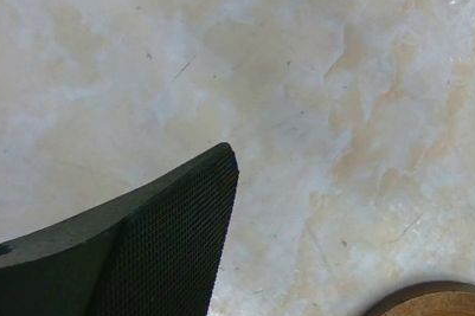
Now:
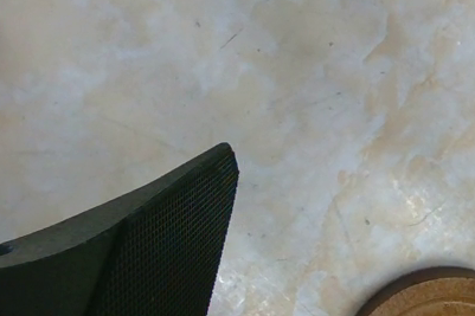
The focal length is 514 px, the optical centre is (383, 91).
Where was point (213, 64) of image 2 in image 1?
[169, 95]
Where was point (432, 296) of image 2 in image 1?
[419, 314]
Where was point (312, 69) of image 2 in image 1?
[271, 90]
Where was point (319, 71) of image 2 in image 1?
[279, 92]
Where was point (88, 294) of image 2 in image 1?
on the gripper
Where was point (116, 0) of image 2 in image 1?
[62, 39]
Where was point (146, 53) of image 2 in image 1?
[97, 91]
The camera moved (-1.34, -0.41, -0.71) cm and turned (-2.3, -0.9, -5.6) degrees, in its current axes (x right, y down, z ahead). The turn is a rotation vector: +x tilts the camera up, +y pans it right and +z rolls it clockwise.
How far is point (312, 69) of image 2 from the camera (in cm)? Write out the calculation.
In image 1: (271, 90)
Lens distortion: small
Without the rotation = (271, 90) rotated by (2.3, 0.9, 5.6) degrees = (281, 59)
Disparity in x = 281 - 312 = -31 px
Pixels from centre = 281 - 383 = -102 px
Depth = (focal length * move right - pixels from centre * move ahead) / disparity = (514 * (-1.34) - (-102) * (-0.71)) / (-31) = (-688.76 - 72.42) / (-31) = -761.18 / (-31) = 24.6 cm
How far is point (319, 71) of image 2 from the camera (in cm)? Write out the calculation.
In image 1: (279, 92)
Lens distortion: small
Without the rotation = (279, 92) rotated by (2.3, 0.9, 5.6) degrees = (289, 62)
Disparity in x = 289 - 319 = -30 px
Pixels from centre = 289 - 383 = -94 px
Depth = (focal length * move right - pixels from centre * move ahead) / disparity = (514 * (-1.34) - (-94) * (-0.71)) / (-30) = (-688.76 - 66.74) / (-30) = -755.5 / (-30) = 25.2 cm
